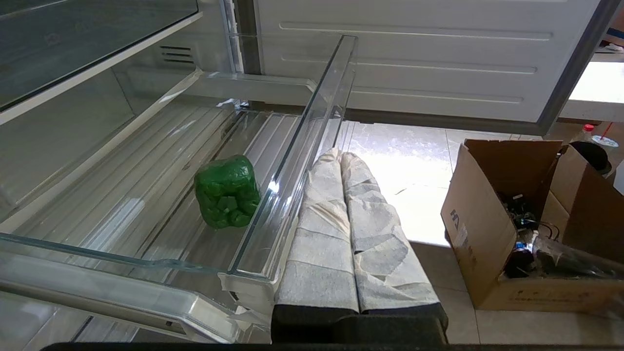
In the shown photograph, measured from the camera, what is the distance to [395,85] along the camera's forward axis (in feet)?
1.737

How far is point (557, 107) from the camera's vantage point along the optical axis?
19.53 inches

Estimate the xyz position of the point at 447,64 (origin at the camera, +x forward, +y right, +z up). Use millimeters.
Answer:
(497, 208, 179)

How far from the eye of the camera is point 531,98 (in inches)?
20.00

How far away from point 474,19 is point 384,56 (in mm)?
132

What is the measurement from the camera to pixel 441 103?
537 mm

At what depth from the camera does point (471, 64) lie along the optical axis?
19.29 inches

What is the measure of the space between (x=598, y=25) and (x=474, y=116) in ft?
0.612

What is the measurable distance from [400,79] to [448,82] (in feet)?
0.250

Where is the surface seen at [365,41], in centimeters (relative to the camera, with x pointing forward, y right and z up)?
(49.4, 8.0, 21.3)

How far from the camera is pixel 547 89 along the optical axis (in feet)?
1.624

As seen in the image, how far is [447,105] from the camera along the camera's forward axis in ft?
1.763

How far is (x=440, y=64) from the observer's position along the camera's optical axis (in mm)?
498

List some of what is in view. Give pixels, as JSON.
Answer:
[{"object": "fridge drawer", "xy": [293, 146]}, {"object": "green pepper", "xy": [227, 190]}]
